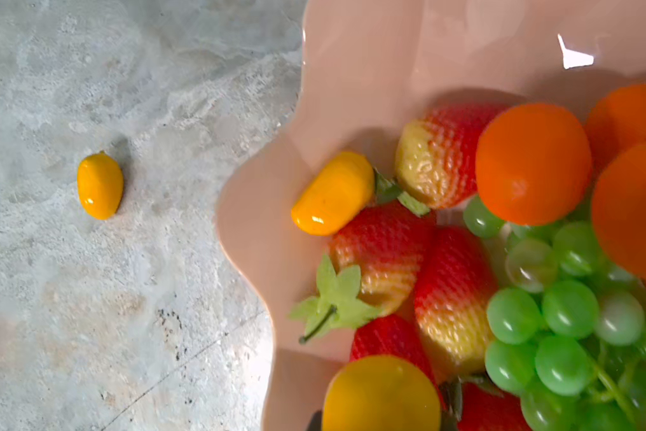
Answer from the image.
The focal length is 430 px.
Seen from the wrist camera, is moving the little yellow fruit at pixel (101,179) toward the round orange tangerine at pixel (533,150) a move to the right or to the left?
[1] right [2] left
1
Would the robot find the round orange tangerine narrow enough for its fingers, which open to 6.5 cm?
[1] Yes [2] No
1
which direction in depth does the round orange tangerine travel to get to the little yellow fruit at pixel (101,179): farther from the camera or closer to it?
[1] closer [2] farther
2
